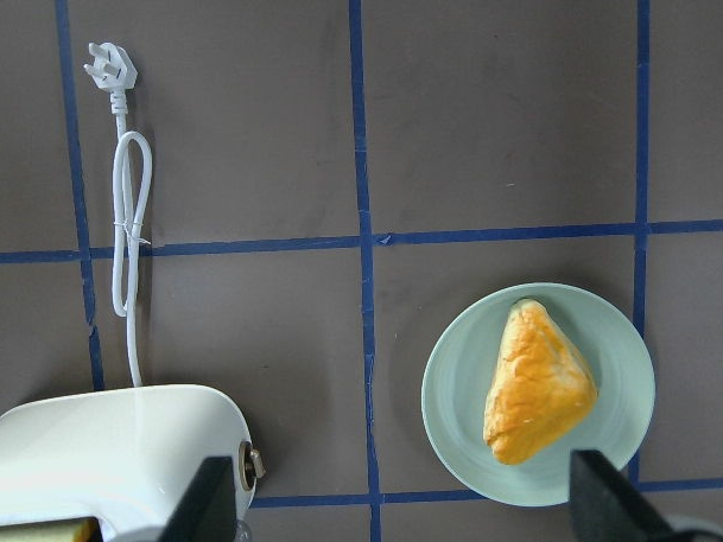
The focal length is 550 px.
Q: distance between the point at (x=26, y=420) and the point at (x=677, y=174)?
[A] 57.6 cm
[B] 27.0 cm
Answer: A
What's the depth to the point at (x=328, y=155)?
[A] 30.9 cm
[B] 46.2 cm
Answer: B
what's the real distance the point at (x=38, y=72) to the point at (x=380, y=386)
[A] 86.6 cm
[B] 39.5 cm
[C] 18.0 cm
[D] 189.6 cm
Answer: B
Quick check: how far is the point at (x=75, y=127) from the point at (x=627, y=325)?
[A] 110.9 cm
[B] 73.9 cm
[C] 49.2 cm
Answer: C
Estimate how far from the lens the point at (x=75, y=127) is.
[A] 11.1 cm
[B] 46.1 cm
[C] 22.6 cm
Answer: B
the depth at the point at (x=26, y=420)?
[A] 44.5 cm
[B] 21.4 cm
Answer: A
